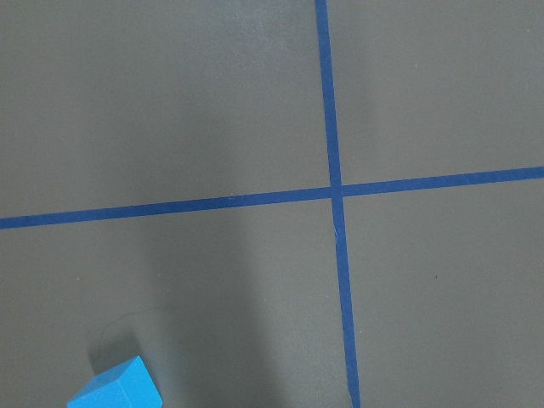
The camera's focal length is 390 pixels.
The distance between the lens and the spot at (494, 152) is 13 inches.
In camera coordinates, the spot at (213, 226) has a depth of 14 inches.
The range from the camera to the spot at (169, 99) is 14 inches.
Along the camera's viewing axis, the spot at (352, 27) is 13 inches out.
As far as I can tell, the spot at (438, 291) is 14 inches from the camera.
